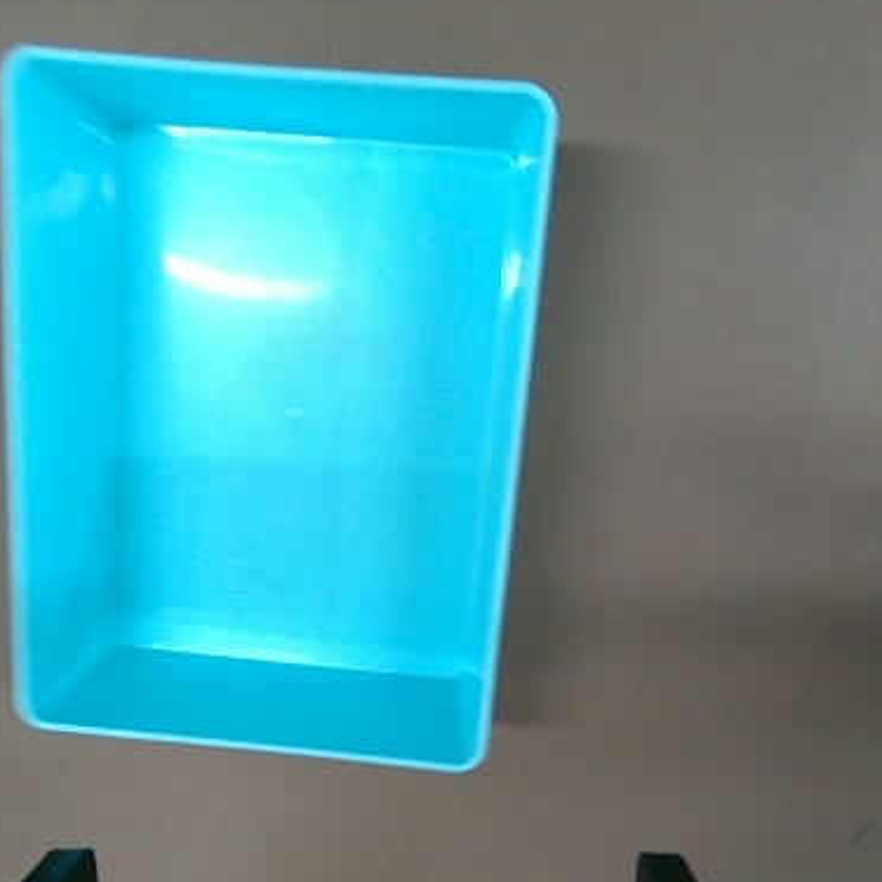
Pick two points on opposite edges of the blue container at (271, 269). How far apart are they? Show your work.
Actual size ≈ 32.1 cm
Edges: (232, 744), (281, 68)
Size in pixels = sqrt((281 - 232)^2 + (744 - 68)^2) = 678 px
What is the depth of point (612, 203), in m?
0.485
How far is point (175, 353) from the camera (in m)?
0.516
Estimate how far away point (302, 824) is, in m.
0.588
